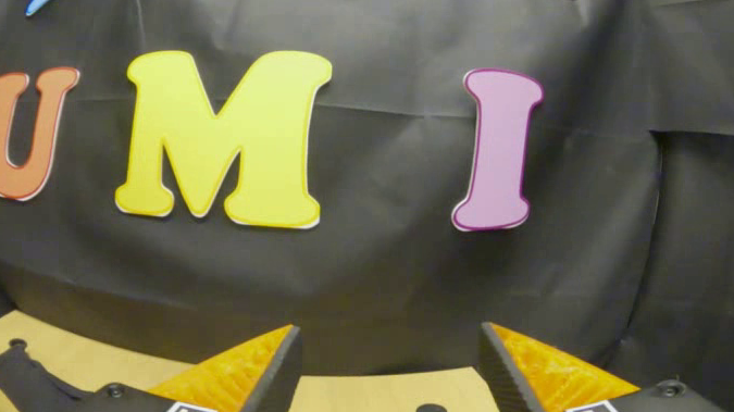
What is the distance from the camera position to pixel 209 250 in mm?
575

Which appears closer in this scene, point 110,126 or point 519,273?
point 110,126

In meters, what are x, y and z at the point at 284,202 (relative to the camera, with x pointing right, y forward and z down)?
(-0.139, 0.573, -0.005)

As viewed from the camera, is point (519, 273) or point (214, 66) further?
point (519, 273)

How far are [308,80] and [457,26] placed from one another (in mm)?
326

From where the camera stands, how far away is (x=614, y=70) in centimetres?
62.8

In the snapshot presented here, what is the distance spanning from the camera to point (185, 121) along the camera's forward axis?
0.53m

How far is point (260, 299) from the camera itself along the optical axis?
0.61 metres

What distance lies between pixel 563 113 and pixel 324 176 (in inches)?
19.87

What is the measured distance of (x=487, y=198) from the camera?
1.992 ft

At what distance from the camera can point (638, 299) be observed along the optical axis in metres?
0.70

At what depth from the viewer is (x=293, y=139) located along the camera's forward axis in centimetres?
55.9

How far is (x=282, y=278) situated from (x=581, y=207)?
63.4 centimetres

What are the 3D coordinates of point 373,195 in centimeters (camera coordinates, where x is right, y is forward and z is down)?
(1.1, 59.2, -2.1)

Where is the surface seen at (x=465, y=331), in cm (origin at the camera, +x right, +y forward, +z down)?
(20.2, 66.5, 29.9)

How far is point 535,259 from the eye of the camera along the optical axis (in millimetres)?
656

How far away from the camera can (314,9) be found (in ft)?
1.80

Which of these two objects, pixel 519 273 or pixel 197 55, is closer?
pixel 197 55

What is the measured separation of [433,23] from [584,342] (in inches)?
36.89

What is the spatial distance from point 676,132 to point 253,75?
0.98 metres

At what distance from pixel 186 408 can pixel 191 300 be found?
63.0 centimetres
